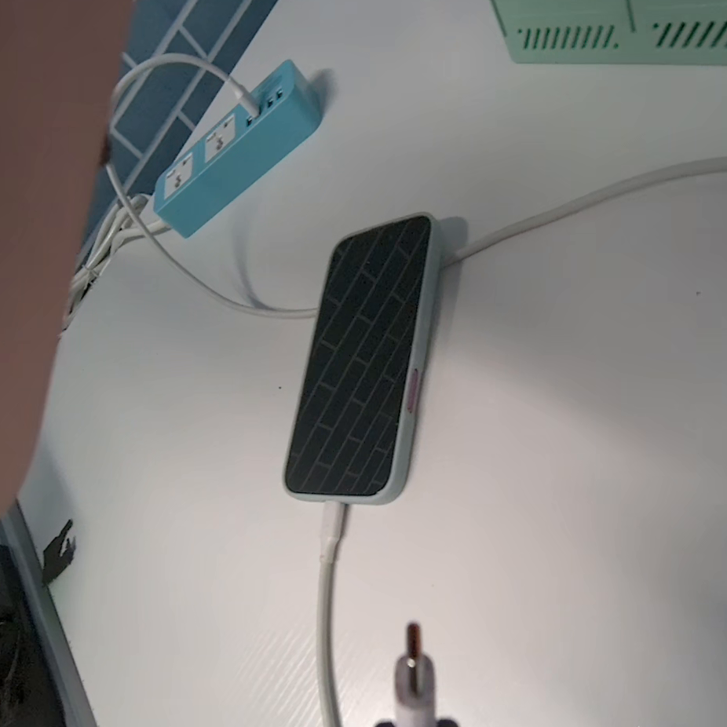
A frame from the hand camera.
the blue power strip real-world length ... 159 millimetres
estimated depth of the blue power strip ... 409 millimetres
